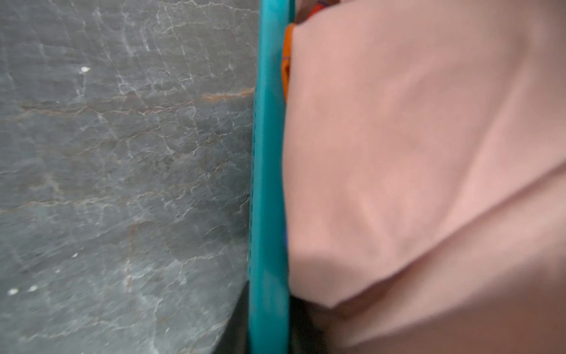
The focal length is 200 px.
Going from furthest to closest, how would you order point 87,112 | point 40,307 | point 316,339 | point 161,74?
point 161,74
point 87,112
point 40,307
point 316,339

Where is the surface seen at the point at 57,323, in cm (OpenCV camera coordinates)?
(-12.5, 8.0, 11.6)

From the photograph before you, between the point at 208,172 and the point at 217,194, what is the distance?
1.9 centimetres

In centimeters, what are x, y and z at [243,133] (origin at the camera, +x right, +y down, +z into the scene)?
(-2.7, -3.7, 18.4)

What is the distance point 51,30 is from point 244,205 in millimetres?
177

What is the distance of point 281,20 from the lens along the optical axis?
7.3 cm

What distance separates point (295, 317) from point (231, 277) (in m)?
0.104

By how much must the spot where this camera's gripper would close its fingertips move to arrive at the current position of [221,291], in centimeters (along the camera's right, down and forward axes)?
(-3.8, 3.4, 6.2)

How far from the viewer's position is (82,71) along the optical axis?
5.46 inches

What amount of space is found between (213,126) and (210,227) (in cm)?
8.1

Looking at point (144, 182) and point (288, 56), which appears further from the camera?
point (144, 182)

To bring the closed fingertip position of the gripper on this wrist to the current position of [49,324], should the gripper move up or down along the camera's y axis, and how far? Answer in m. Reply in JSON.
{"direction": "down", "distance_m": 0.029}

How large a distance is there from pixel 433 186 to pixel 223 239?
14.5 centimetres

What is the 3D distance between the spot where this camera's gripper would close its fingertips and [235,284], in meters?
0.079

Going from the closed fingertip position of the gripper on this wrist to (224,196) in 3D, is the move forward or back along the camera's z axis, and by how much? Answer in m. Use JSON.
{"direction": "forward", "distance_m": 0.074}

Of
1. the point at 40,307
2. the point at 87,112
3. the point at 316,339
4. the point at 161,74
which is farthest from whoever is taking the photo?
the point at 161,74

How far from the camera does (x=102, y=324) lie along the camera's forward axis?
0.406ft

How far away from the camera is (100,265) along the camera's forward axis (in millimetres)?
128

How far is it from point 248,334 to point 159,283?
0.108 meters

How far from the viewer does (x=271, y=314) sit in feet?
0.205

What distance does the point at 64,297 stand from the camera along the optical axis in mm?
118

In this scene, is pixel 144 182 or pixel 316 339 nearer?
pixel 316 339

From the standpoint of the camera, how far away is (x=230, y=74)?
0.618ft

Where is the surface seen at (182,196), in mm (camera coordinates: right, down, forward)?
(-70, 14, 155)

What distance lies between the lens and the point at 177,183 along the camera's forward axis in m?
0.154

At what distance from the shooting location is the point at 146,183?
5.73 inches
